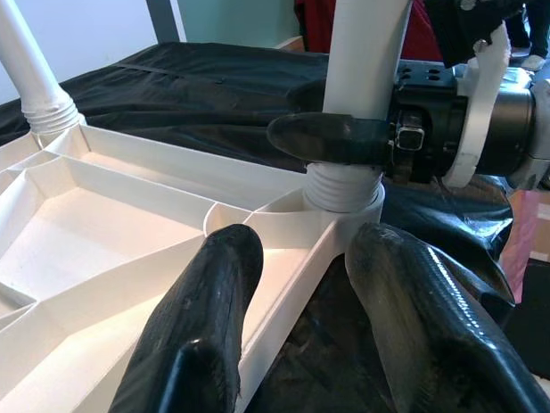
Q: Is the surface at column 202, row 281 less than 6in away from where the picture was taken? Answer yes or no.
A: Yes.
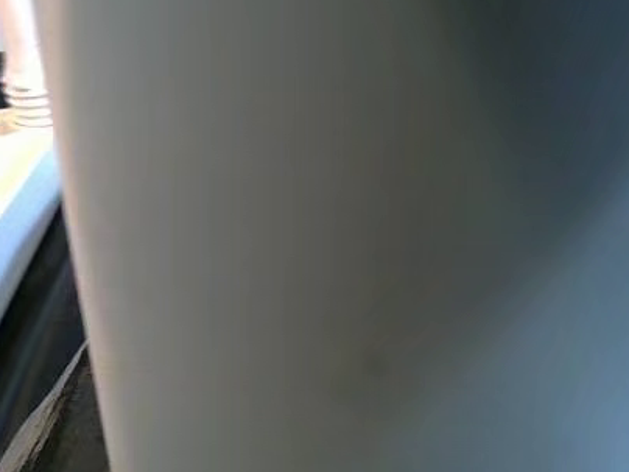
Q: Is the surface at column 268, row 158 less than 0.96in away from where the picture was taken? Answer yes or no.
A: No.
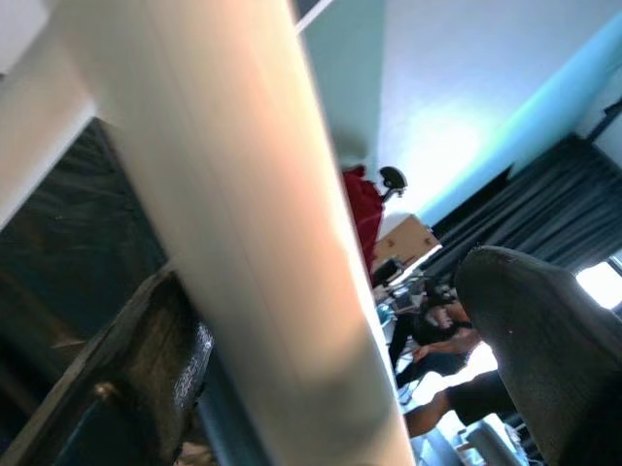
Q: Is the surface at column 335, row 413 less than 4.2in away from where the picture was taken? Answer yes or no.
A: Yes.
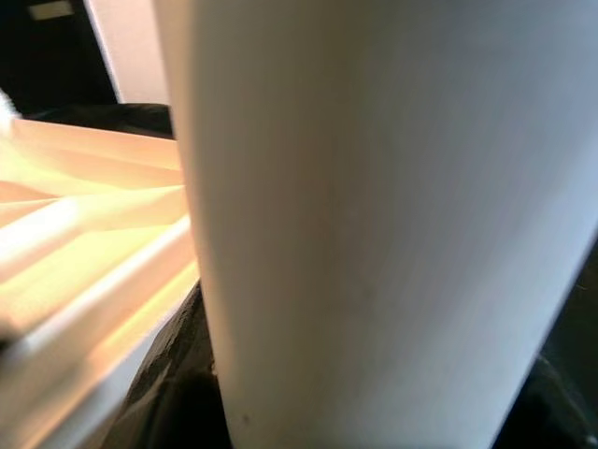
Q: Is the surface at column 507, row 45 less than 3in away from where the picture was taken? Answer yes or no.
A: Yes.
